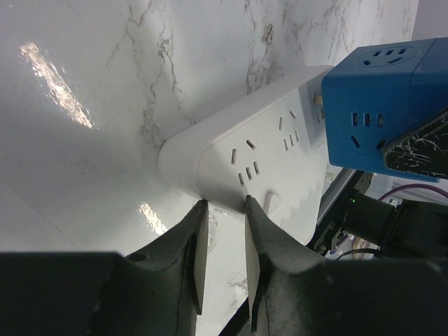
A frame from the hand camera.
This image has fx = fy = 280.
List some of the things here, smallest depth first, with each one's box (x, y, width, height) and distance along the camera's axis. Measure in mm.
blue power strip cube: [322, 38, 126, 143]; 133 mm
white power strip: [159, 66, 172, 178]; 156 mm

